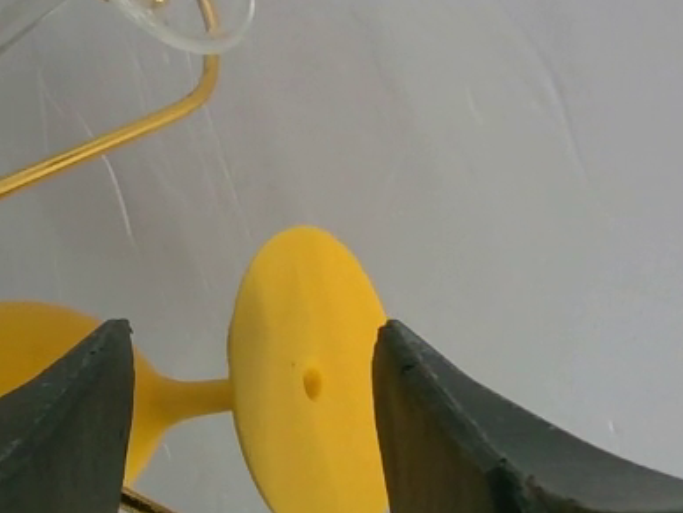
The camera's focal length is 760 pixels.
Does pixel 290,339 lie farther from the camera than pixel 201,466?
No
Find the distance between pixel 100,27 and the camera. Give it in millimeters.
Looks like 351 mm.
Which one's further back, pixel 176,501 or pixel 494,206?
It's pixel 176,501.
